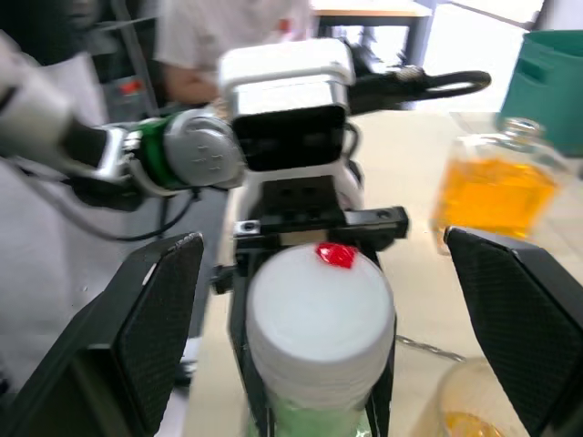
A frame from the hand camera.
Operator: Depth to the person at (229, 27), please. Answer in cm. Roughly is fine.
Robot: The camera is 91 cm from the person at (229, 27).
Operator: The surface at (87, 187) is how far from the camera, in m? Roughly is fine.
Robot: It's about 0.29 m away.
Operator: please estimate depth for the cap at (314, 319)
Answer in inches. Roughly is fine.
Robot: I'd say 3 in.
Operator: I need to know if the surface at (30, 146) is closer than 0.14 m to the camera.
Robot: Nope.
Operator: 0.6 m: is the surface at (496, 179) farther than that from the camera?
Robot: Nope.
